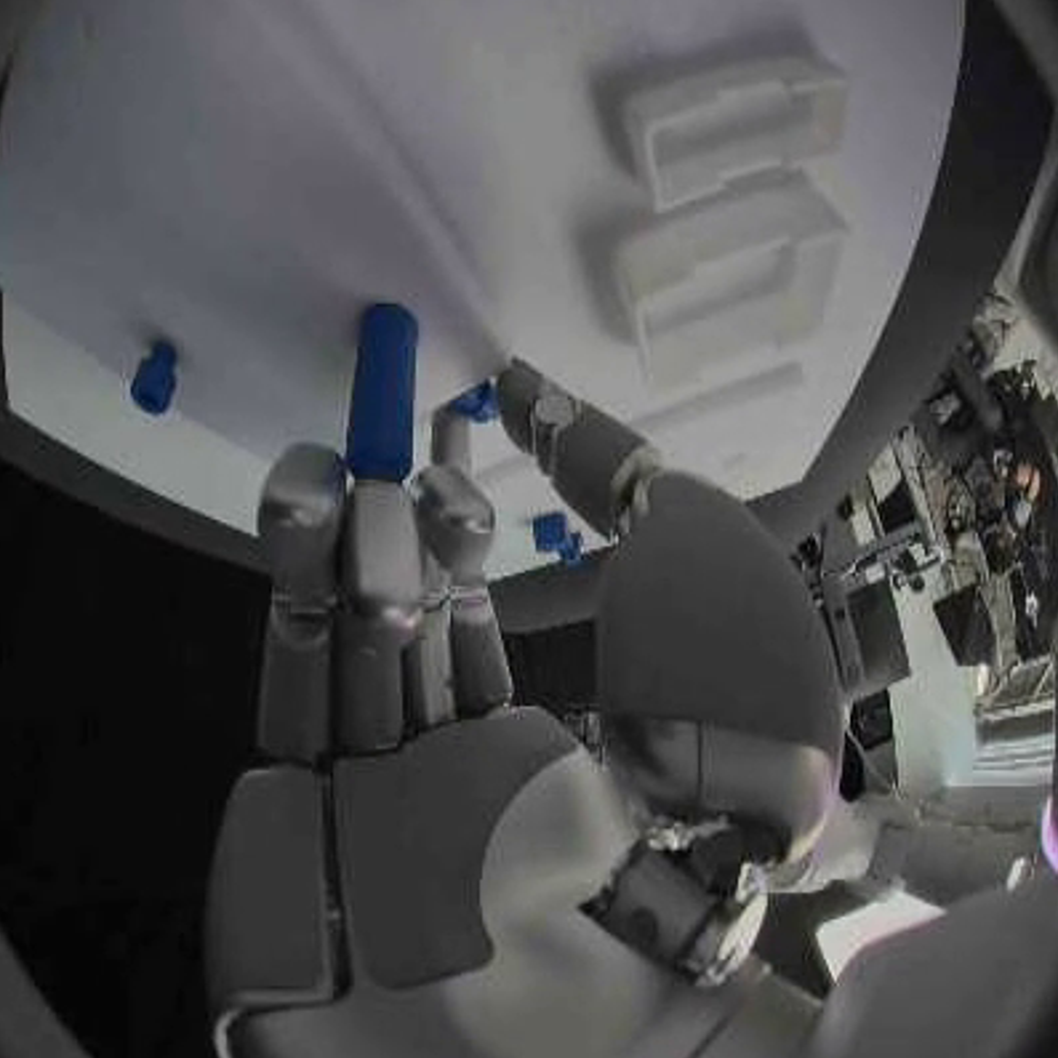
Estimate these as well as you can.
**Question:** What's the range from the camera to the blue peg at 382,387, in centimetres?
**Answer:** 8.1

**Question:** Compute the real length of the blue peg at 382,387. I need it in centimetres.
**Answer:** 4.2

